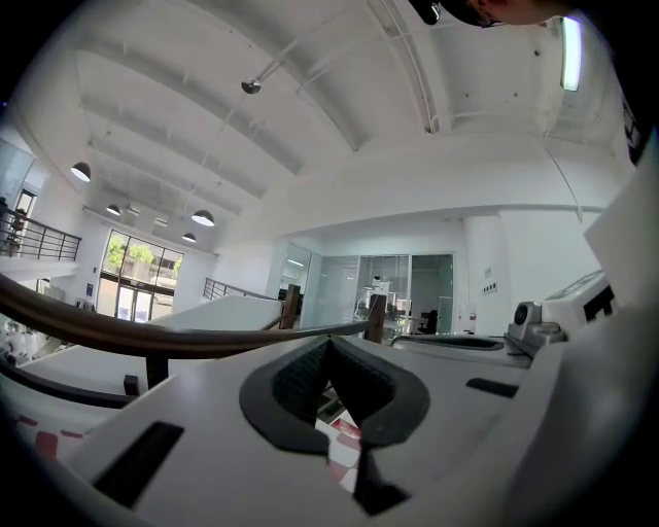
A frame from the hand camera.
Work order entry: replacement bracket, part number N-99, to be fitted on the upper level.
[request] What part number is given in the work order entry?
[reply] The part number given is N-99.
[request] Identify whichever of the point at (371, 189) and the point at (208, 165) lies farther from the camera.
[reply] the point at (208, 165)
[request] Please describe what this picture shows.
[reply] A wide-angle view shows a bright white interior with a beamed ceiling, hanging lamps, a curved dark railing, glass partitions and a pale surface with a black gripper-like part in the foreground.
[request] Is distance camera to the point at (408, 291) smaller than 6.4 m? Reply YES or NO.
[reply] YES
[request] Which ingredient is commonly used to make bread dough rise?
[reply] Yeast
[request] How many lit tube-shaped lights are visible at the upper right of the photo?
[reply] One
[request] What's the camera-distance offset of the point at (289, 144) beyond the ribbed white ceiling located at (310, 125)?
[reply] 0.44 m
